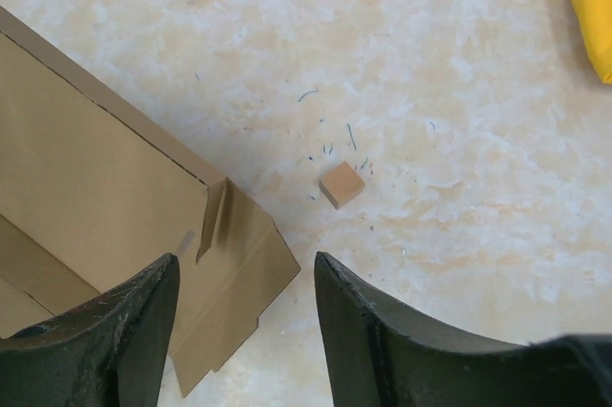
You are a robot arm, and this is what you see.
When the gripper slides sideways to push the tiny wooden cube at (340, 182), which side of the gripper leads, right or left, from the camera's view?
Right.
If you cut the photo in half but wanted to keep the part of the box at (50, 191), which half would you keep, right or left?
Left.
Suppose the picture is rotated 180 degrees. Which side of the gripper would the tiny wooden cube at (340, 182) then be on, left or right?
Left.
